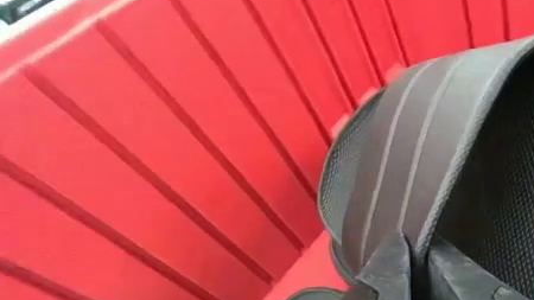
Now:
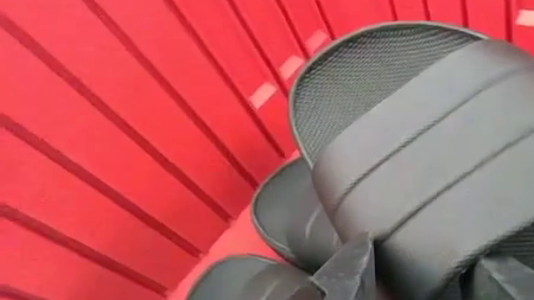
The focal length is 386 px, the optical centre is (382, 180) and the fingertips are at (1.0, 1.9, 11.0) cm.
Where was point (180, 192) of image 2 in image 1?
[258, 217]
